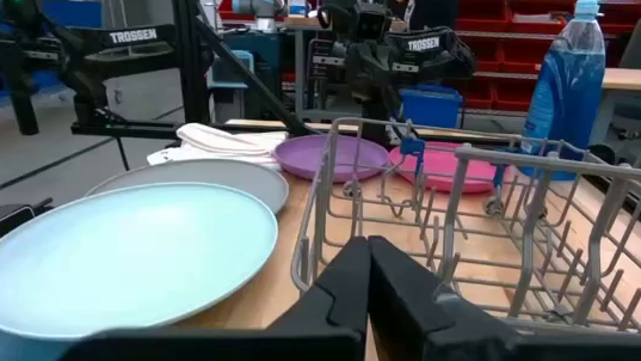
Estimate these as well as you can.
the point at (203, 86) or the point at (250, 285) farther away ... The point at (203, 86)
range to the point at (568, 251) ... 16.4 in
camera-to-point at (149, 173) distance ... 23.1 in
